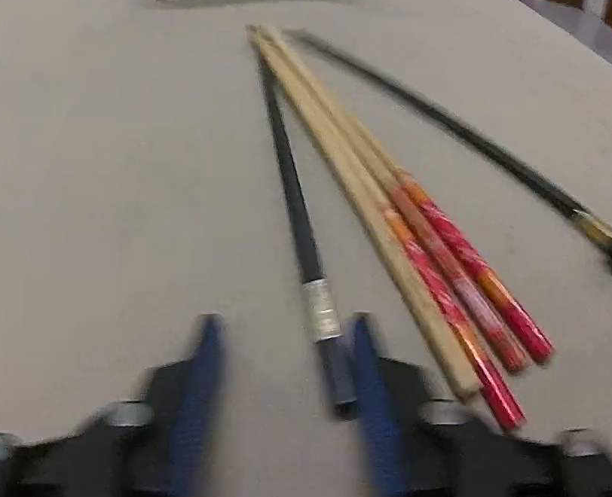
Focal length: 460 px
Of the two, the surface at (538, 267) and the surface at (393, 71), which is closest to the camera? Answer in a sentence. The surface at (538, 267) is nearer.
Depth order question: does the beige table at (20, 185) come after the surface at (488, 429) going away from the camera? Yes
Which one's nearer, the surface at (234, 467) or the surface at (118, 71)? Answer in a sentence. That's the surface at (234, 467).
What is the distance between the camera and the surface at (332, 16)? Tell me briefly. About 292 mm from the camera.
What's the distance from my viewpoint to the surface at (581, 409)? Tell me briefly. Approximately 117 mm.
